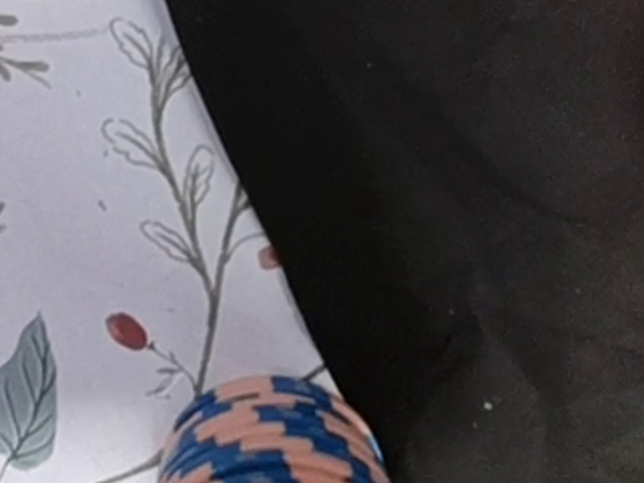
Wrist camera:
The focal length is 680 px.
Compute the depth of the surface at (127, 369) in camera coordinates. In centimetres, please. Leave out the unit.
11.8
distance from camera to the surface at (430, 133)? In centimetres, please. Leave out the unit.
10.9
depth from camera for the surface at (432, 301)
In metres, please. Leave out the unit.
0.117
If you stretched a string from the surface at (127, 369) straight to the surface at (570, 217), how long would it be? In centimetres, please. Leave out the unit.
8.3
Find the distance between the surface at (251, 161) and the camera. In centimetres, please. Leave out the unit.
10.8
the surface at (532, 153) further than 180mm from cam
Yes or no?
no
